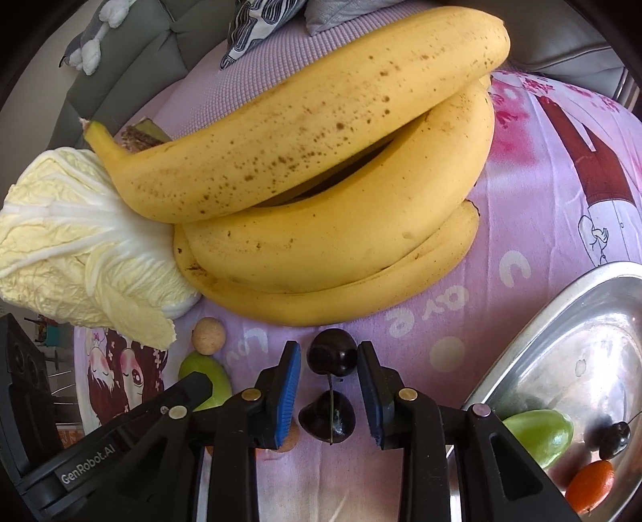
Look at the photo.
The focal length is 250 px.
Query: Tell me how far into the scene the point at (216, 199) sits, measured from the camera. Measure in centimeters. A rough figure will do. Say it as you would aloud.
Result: Eight centimetres
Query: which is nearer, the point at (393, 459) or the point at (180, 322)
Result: The point at (393, 459)
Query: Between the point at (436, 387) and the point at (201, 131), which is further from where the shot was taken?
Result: The point at (436, 387)
